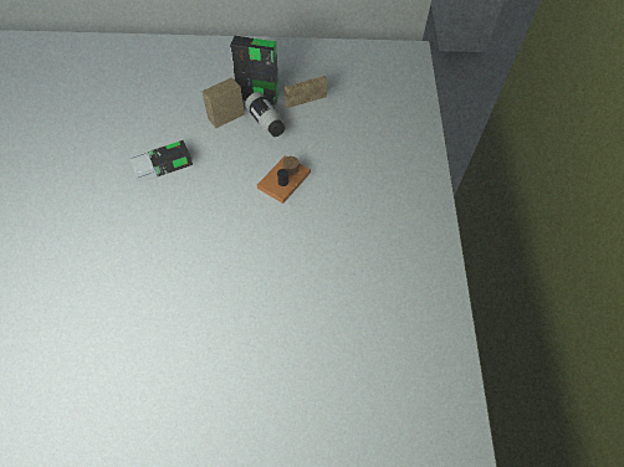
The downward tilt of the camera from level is 58 deg.
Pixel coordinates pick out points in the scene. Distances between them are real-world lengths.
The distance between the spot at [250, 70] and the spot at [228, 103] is 7.5 centimetres.
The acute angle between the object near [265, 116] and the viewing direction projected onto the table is 34 deg.
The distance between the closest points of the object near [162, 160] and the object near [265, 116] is 14.0 centimetres.
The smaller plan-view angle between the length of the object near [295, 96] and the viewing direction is 65 deg.
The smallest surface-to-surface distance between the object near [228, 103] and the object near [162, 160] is 7.4 centimetres.
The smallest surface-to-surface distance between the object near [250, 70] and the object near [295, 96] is 1.7 centimetres.
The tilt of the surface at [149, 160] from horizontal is 1 deg.
